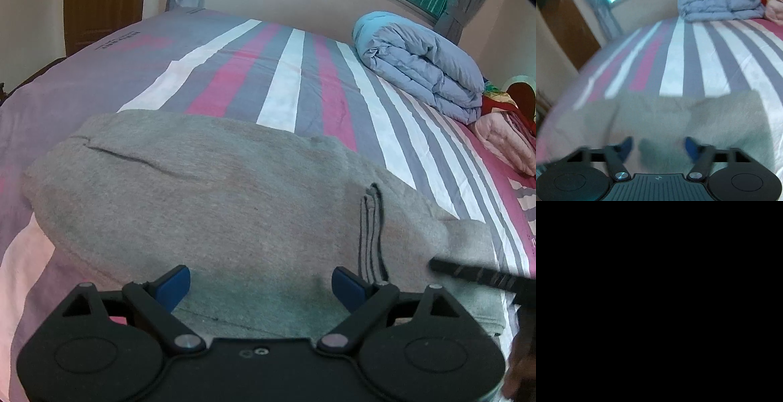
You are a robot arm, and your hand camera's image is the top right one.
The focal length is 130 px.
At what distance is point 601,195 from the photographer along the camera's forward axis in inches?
1.48

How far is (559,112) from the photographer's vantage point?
49.3 cm

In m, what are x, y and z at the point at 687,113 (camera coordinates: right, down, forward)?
(0.047, 0.022, 0.208)

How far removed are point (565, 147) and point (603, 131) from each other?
0.541 feet

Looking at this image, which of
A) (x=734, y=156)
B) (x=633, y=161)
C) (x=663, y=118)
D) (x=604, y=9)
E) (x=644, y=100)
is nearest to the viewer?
(x=734, y=156)

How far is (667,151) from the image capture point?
177 mm

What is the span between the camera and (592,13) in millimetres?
1302

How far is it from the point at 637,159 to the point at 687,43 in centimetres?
40.4

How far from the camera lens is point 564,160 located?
5.7 cm

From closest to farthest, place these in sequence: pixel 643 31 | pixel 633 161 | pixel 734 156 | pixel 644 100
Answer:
pixel 734 156 < pixel 633 161 < pixel 644 100 < pixel 643 31

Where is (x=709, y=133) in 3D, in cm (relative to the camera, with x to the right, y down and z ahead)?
(7.4, 4.8, 17.1)

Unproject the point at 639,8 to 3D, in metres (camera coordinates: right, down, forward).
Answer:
(-0.248, -1.155, 1.258)

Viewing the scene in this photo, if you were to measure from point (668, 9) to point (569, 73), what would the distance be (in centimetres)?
207.4

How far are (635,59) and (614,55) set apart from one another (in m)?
0.290

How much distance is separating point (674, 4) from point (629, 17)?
0.596m

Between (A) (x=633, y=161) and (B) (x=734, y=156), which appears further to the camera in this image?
(A) (x=633, y=161)

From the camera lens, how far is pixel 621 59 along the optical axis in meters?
0.568

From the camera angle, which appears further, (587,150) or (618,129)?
(618,129)

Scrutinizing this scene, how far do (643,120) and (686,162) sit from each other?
11.3 cm

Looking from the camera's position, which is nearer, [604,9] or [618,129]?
[618,129]

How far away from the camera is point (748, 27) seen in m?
0.385

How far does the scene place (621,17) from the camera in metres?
1.364

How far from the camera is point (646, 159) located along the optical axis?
178 mm
